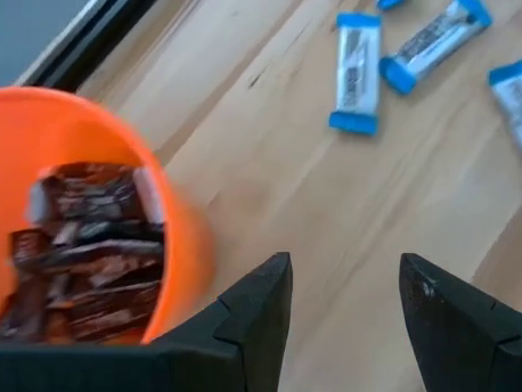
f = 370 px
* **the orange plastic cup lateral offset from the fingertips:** 6.1 inches to the left
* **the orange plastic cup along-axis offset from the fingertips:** 3.3 inches
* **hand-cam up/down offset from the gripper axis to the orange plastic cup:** 1.2 inches up
